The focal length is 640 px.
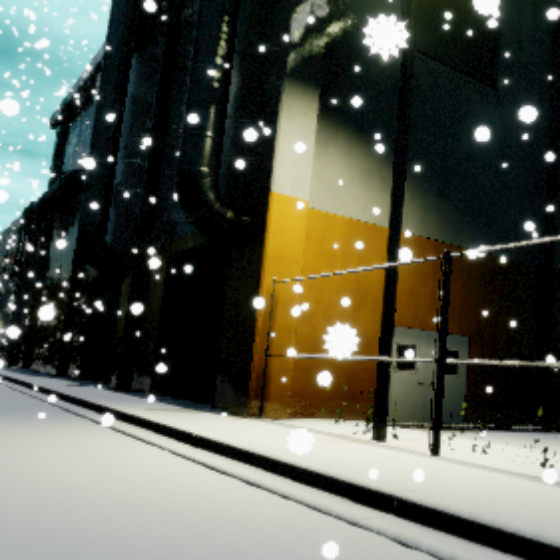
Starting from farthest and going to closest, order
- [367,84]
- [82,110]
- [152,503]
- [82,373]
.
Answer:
[82,110], [82,373], [367,84], [152,503]

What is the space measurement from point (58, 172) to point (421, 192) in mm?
30377

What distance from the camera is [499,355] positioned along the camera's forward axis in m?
18.1

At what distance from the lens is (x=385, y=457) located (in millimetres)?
8489

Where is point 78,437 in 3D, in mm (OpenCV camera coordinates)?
(-3136, 2558, 11112)

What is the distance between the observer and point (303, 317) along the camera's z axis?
1517 centimetres

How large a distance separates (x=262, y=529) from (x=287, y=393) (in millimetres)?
8890

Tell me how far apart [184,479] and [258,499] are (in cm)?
130

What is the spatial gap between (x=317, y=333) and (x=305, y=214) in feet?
9.39

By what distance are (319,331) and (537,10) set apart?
1362 cm

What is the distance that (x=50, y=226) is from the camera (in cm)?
4160

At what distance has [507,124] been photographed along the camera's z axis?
19049 millimetres

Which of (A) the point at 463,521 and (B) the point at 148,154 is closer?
(A) the point at 463,521

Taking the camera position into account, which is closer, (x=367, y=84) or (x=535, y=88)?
(x=367, y=84)

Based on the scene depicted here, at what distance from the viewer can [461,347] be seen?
17635 mm

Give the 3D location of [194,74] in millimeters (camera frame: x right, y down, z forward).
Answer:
(-1847, -4811, 15560)

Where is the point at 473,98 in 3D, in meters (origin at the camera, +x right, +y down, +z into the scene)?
(5.86, -5.45, 18.41)

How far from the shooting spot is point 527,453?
33.2 feet

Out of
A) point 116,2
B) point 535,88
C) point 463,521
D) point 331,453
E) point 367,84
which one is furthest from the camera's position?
point 116,2

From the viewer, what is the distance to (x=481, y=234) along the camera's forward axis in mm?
18153

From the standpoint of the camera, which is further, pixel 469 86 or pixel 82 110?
pixel 82 110

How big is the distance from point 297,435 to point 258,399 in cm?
1003

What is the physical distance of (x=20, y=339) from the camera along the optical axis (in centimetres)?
4521
